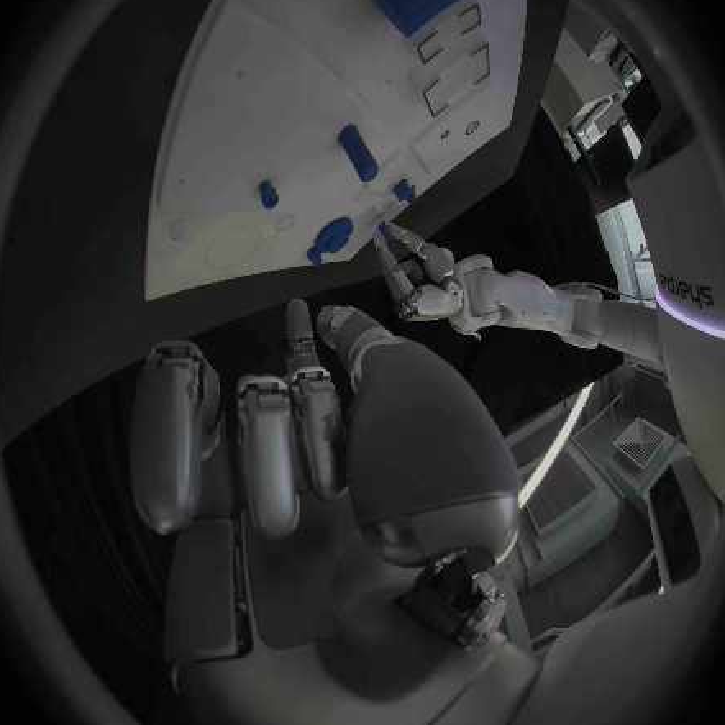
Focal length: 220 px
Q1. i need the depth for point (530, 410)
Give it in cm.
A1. roughly 131.3 cm

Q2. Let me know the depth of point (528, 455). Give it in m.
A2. roughly 2.177 m

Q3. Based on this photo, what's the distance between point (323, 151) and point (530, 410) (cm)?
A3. roughly 175.7 cm

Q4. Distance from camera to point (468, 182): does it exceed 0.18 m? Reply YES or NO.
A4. YES

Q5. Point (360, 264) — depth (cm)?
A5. roughly 54.9 cm

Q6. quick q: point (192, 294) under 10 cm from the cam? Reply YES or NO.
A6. NO

